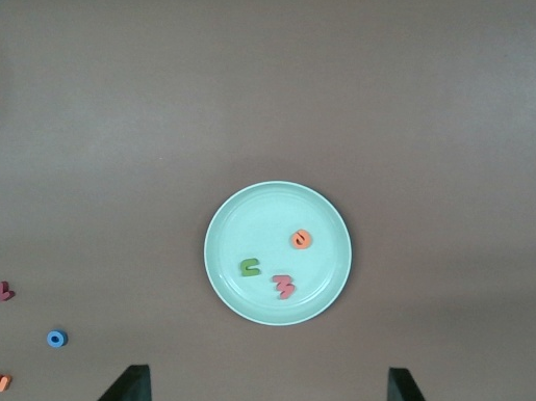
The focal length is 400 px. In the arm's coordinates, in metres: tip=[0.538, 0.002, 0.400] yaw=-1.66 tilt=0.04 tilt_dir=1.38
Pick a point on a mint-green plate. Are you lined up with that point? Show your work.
Mint-green plate: pixel (253, 225)
Going straight down, the gripper lands at: (299, 240)
Error right in the image ≈ -0.062 m
Error up in the image ≈ 0.022 m
Image right, in the arm's axes = (cos(yaw), sin(yaw)) = (cos(-1.66), sin(-1.66)) = (-0.089, -0.996)
Image up, in the arm's axes = (-sin(yaw), cos(yaw)) = (0.996, -0.089)
Move = error right × image right + error up × image up = -0.062 × (-0.089, -0.996) + 0.022 × (0.996, -0.089) = (0.027, 0.060) m
Target = tip + move = (0.538, 0.002) + (0.027, 0.060) = (0.565, 0.062) m
Distance to move = √(0.027² + 0.060²) = 0.066 m
Lined up (within 0.02 m)? 0.066 ≥ 0.02, so no
